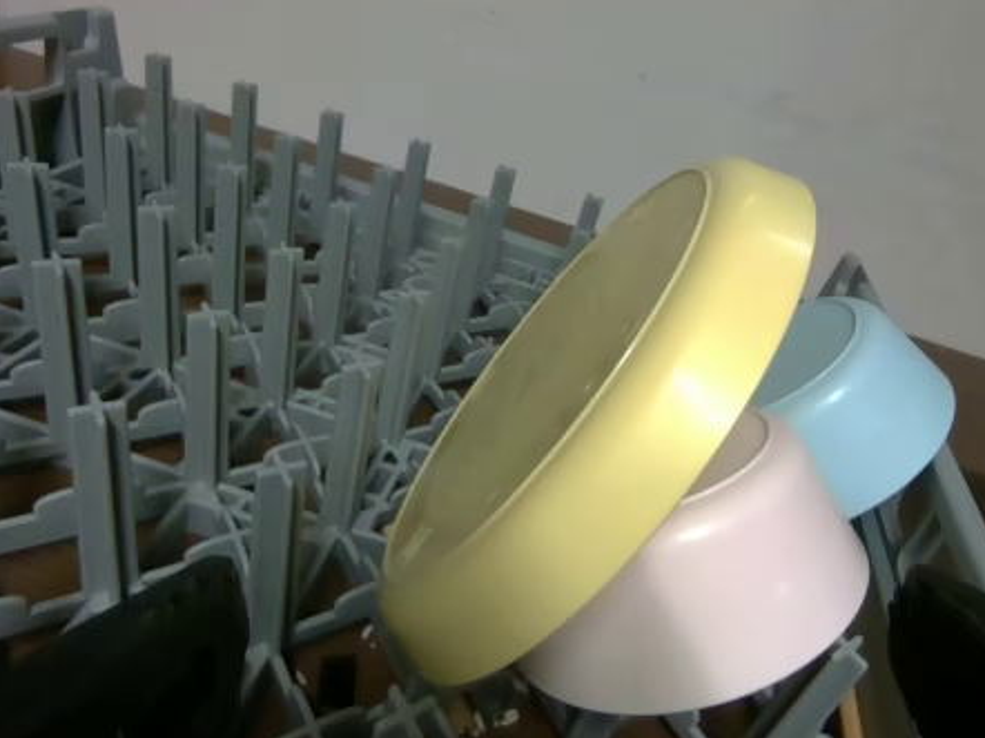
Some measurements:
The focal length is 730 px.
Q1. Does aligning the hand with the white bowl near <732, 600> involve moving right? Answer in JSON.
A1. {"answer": true}

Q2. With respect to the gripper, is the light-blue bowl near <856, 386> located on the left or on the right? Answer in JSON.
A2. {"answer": "right"}

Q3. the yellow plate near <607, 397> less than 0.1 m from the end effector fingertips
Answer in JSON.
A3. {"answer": true}

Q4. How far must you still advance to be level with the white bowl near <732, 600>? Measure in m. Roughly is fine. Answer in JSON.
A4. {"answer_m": 0.07}

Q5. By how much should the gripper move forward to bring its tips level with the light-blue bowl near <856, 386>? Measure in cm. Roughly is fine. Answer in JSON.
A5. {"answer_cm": 16}

